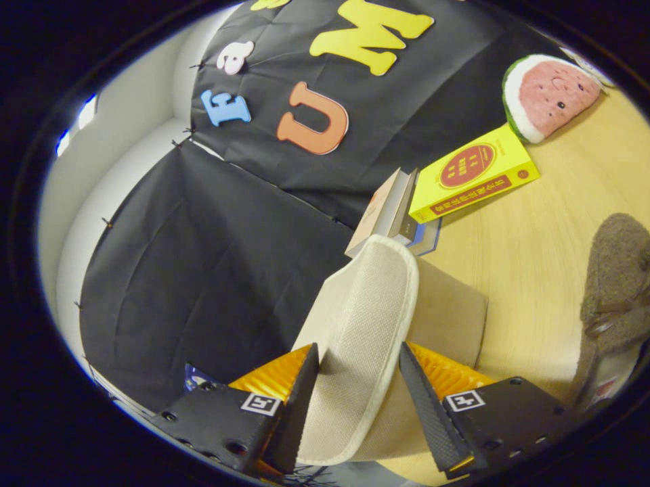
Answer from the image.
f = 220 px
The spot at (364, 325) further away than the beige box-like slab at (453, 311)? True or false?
False.
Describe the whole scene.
A fisheye view shows a black and orange gripper at a beige fabric object on a light wooden table. A yellow book, other books, a watermelon plush and a fuzzy brown shoe are also on the table. Black cloth hangs behind, with colourful letters attached to part of it.
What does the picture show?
A two-fingered gripper is at a beige fabric object on a light wooden table, with books, a plush toy and a brown shoe nearby.
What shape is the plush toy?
A rounded wedge, like a fruit slice
